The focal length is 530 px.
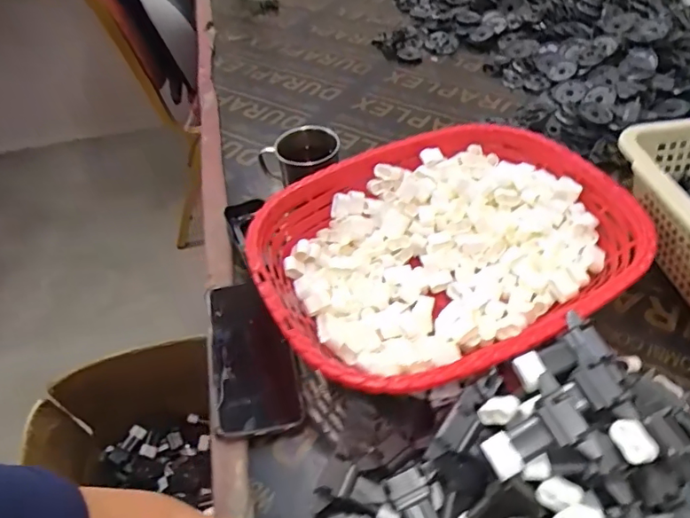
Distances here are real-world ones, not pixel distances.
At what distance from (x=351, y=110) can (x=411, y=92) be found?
0.103 metres

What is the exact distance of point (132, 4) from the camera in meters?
1.292

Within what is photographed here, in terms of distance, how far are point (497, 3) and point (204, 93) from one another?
1.797 feet

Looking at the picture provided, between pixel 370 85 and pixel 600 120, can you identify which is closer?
pixel 600 120

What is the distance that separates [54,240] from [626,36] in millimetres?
1708

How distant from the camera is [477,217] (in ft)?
1.805

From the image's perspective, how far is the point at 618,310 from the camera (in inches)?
20.49

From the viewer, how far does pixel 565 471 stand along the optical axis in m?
0.344

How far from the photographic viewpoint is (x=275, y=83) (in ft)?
2.940

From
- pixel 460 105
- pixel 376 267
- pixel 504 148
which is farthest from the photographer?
pixel 460 105

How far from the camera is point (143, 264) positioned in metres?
1.749

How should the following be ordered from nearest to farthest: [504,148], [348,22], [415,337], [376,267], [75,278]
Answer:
[415,337], [376,267], [504,148], [348,22], [75,278]

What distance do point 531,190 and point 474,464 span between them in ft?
0.978

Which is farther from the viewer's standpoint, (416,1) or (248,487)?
(416,1)

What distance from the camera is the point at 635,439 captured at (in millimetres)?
325

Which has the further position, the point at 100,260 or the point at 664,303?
the point at 100,260

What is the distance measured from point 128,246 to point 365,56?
1167mm

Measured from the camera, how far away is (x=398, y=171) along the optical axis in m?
0.558

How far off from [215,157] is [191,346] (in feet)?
0.914

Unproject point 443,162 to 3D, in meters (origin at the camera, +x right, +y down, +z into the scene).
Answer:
(0.109, -0.106, 0.578)

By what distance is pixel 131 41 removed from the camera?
138.1 cm

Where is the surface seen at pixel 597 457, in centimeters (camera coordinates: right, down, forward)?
(16.2, 12.7, 33.8)

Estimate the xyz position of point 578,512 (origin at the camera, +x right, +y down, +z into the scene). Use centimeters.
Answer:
(14.1, 15.3, 31.8)
